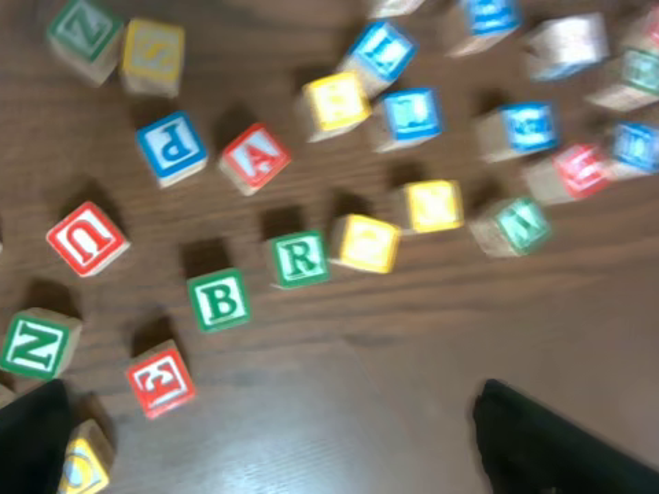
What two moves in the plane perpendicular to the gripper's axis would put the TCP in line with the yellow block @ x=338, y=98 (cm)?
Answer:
right: 4.1, up: 3.5
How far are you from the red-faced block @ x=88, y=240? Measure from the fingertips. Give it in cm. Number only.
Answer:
17.5
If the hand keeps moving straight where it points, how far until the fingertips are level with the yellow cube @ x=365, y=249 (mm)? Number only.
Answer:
168
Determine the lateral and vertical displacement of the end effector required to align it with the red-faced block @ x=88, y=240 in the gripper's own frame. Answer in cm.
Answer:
left: 9.6, down: 2.9
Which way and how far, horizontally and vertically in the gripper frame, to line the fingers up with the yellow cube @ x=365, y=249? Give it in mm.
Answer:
right: 58, down: 46
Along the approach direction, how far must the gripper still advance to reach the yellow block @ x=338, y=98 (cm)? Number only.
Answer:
20.7
